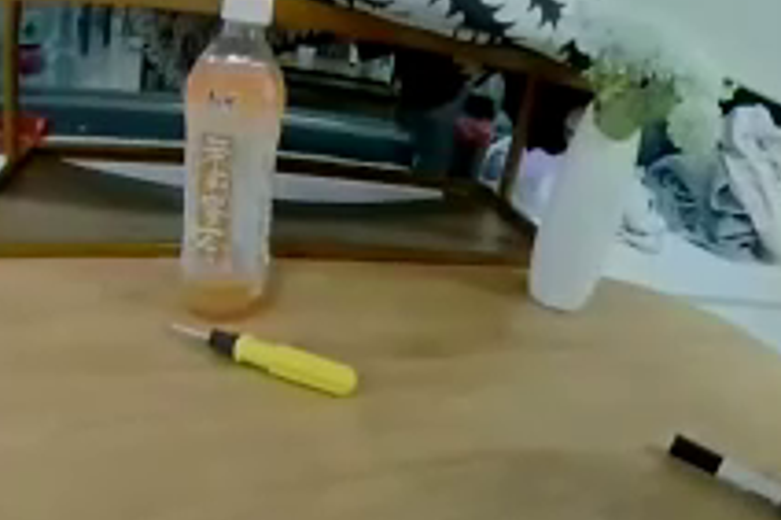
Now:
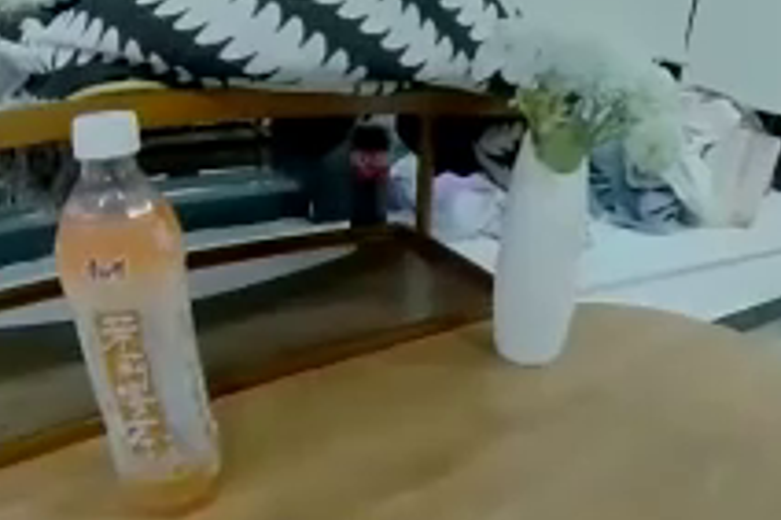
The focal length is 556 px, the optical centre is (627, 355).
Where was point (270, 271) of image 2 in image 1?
[365, 195]
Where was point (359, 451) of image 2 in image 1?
[379, 323]
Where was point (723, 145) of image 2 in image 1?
out of view
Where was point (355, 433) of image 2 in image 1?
[382, 311]
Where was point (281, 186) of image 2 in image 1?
[397, 136]
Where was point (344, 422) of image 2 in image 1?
[377, 302]
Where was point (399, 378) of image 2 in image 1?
[437, 286]
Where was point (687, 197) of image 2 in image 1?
[763, 229]
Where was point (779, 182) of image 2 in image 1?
out of view
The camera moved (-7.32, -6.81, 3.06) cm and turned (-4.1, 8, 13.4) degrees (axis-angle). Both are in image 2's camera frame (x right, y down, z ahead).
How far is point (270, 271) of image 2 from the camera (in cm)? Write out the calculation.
In image 1: (365, 195)
Lens distortion: too large to triangulate
Depth by eye ≈ 63.7 cm
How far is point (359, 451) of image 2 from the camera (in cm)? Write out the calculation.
In image 1: (379, 323)
Lens distortion: too large to triangulate
Depth by eye ≈ 36.1 cm
